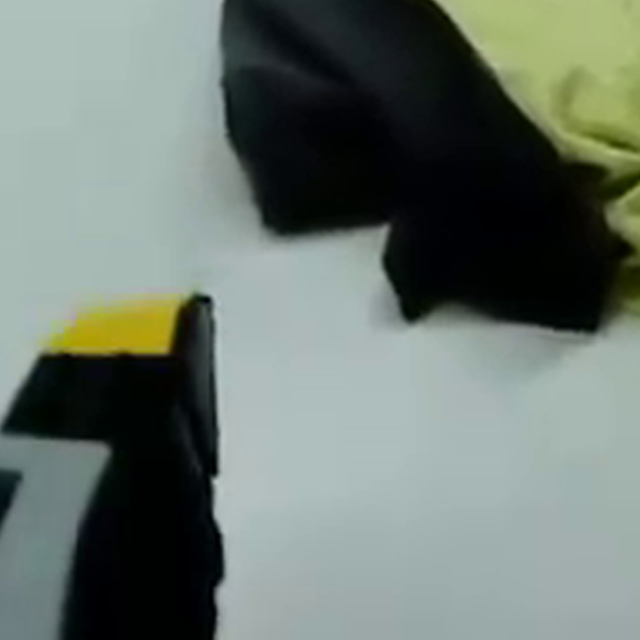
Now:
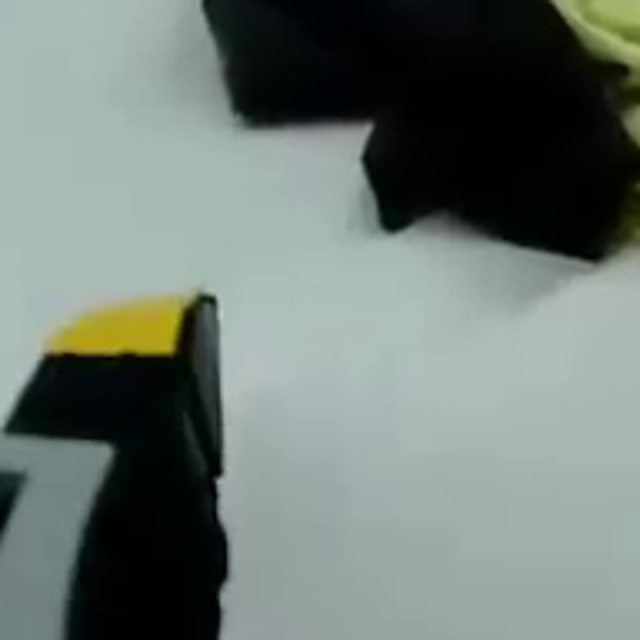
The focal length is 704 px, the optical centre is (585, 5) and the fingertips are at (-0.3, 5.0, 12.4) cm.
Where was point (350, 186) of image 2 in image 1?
[371, 286]
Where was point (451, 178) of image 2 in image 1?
[459, 271]
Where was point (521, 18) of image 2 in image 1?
[504, 130]
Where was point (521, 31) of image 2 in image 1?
[505, 142]
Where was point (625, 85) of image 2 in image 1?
[603, 183]
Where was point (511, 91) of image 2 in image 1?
[505, 197]
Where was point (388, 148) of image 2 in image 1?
[402, 248]
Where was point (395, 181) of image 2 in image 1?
[410, 277]
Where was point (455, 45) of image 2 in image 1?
[450, 156]
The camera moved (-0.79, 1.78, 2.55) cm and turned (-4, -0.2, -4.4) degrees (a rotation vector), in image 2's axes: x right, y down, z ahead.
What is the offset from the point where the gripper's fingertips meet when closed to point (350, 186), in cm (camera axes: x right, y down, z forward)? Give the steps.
Same point in image 1: (371, 286)
Lens distortion: too large to triangulate
Depth ~ 18.2 cm
Right of the camera ~ -6.5 cm
Down from the camera ~ 5.0 cm
Offset = (right, down, depth) - fingertips = (-6.5, 5.0, 18.2) - (-0.3, 5.0, 12.4) = (-6.2, 0.0, 5.8) cm
Would closing now pinch that exact spot? no
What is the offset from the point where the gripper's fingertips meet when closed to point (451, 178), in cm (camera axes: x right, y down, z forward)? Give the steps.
Same point in image 1: (459, 271)
Lens distortion: too large to triangulate
Depth ~ 18.4 cm
Right of the camera ~ -3.6 cm
Down from the camera ~ 4.7 cm
Offset = (right, down, depth) - fingertips = (-3.6, 4.7, 18.4) - (-0.3, 5.0, 12.4) = (-3.3, -0.3, 6.0) cm
Would closing now pinch that exact spot? no
